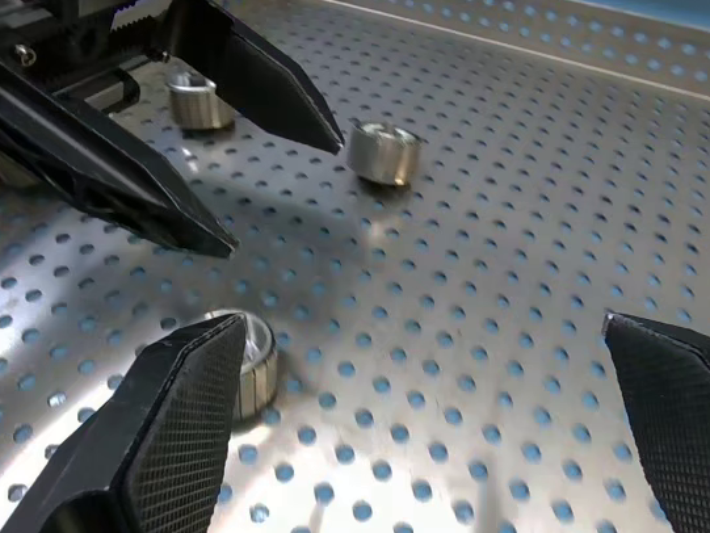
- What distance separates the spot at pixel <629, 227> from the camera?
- about 261 millimeters
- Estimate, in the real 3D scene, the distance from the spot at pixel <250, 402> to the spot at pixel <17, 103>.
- about 111 millimeters
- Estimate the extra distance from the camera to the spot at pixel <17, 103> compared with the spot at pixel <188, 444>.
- about 56 millimeters
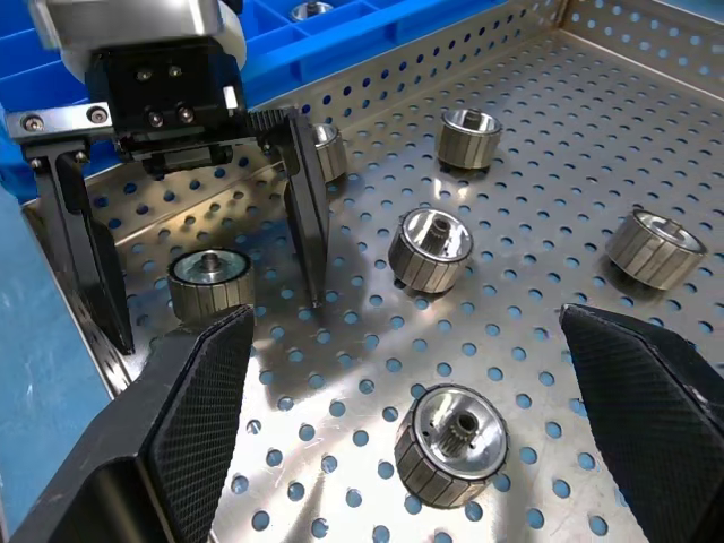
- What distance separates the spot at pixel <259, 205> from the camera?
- about 246 millimeters
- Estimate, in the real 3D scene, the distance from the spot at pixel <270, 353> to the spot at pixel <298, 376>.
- about 16 millimeters
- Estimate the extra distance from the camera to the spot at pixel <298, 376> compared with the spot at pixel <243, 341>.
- about 94 millimeters
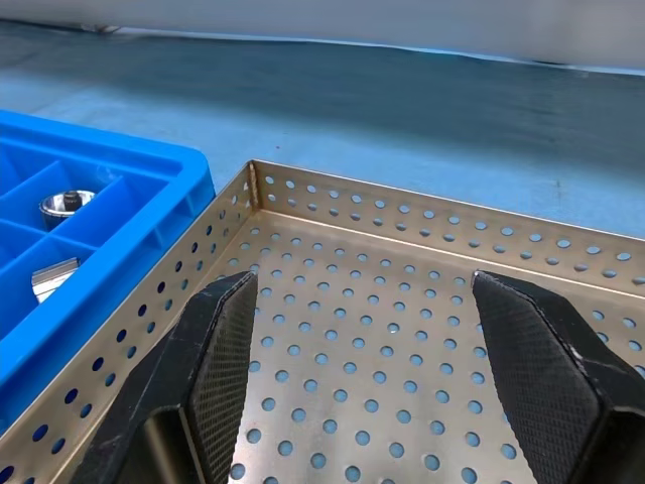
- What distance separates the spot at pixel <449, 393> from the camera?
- about 183 millimeters
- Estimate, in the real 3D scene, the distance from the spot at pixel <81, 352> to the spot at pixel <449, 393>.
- about 159 millimeters
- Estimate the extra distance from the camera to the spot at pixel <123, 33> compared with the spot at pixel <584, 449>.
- about 515 millimeters
